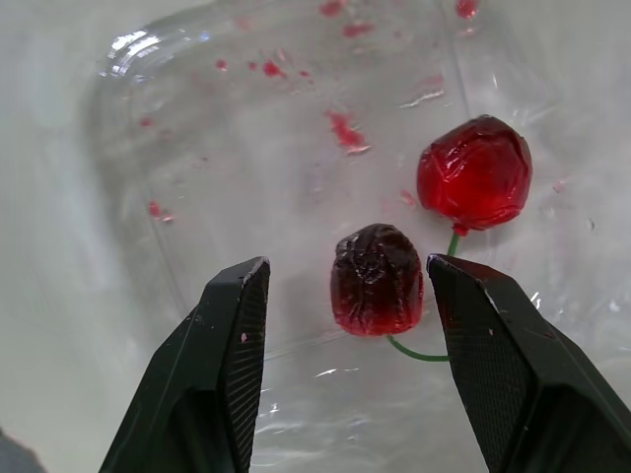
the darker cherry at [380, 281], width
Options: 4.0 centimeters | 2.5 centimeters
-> 2.5 centimeters
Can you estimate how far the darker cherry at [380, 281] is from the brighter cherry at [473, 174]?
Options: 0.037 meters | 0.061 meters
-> 0.037 meters
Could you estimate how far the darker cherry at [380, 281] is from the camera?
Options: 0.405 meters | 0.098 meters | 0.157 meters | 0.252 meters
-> 0.098 meters
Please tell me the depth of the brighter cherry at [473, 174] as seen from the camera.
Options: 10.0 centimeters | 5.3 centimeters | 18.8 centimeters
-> 10.0 centimeters
